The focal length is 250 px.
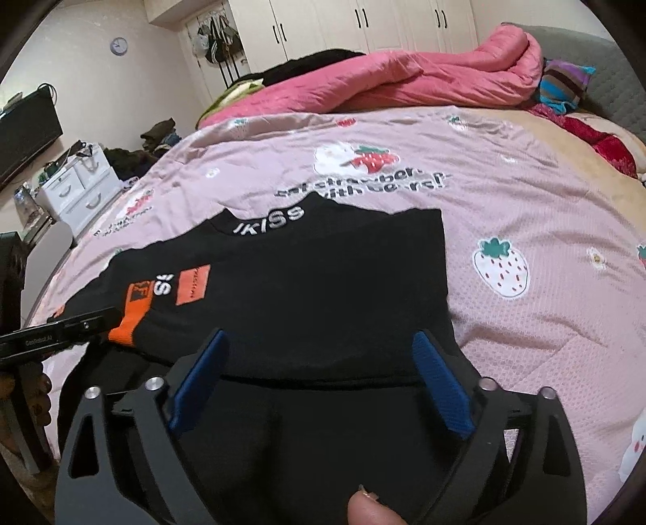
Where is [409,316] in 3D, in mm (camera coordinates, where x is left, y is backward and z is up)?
(-62, -164, -36)

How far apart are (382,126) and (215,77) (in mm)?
3192

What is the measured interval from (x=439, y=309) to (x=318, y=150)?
39.5 centimetres

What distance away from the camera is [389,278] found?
191 mm

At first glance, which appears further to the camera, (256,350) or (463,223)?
(463,223)

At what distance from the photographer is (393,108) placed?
0.693 meters

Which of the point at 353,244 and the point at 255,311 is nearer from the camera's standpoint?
the point at 255,311

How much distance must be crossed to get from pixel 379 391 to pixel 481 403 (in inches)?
3.40

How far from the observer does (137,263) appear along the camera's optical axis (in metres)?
0.288

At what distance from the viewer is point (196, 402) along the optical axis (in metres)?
0.070

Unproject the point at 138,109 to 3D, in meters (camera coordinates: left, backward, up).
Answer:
(1.794, -1.553, 1.527)

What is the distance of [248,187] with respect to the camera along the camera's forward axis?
1.295 feet

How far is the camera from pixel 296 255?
238 millimetres

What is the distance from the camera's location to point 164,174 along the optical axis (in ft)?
1.901

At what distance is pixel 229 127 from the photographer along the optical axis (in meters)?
0.571

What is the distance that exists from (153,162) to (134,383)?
1912 millimetres

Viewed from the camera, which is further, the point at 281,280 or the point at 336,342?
the point at 281,280
